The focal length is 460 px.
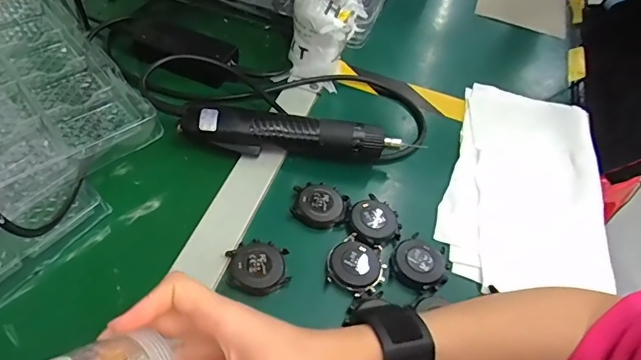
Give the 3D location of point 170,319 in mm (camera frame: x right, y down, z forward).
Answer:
(-93, 86, 275)

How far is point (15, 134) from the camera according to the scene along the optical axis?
38.3 cm

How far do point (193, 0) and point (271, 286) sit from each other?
0.43 metres

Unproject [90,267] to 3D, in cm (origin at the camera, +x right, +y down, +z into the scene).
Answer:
(-19.2, 7.3, 36.4)

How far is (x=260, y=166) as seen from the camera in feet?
1.49

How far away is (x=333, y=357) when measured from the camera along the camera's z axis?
0.27 m

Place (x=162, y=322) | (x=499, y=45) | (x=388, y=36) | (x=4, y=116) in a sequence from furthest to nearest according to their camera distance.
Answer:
(x=388, y=36) > (x=499, y=45) > (x=4, y=116) > (x=162, y=322)

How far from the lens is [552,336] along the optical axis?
1.047ft

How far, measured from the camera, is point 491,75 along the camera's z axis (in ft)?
2.42

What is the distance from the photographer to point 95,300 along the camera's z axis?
353 mm

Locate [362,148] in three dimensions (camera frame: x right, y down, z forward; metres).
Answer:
(0.039, -0.030, 0.444)

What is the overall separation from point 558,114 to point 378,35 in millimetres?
622

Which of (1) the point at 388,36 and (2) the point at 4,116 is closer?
(2) the point at 4,116

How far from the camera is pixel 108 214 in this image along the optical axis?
0.39m

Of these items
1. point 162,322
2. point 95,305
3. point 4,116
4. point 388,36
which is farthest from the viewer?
point 388,36

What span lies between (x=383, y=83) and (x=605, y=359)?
35.4 centimetres

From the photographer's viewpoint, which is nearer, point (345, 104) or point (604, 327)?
point (604, 327)

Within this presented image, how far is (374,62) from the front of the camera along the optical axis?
1145mm

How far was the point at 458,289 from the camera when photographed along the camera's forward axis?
0.40 metres

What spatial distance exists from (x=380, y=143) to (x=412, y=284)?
5.39 inches

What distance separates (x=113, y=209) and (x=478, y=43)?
580mm

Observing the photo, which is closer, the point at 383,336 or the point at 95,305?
the point at 383,336

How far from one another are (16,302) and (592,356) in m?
0.41
